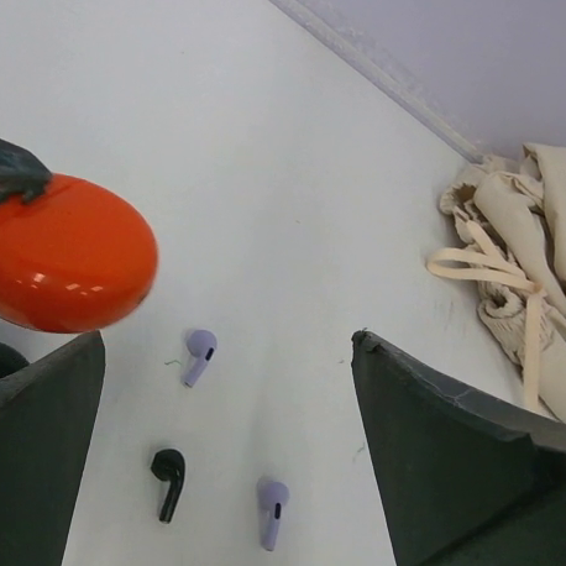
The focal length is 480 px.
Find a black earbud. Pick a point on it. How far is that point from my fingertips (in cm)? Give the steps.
Where the fingertips would meet: pixel (227, 340), depth ≈ 14.9 cm
Black earbud: pixel (168, 465), depth ≈ 22.9 cm
Ahead = object depth - fingertip depth = 22.9 - 14.9 = 8.0 cm
Right of the fingertips ≈ -2.9 cm
Down from the fingertips ≈ 6.9 cm
Total distance = sqrt(ahead^2 + right^2 + down^2) = sqrt(8.0^2 + (-2.9)^2 + 6.9^2) = 11.0 cm
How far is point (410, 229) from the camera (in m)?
0.438
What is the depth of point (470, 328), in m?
0.426
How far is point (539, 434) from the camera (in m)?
0.071
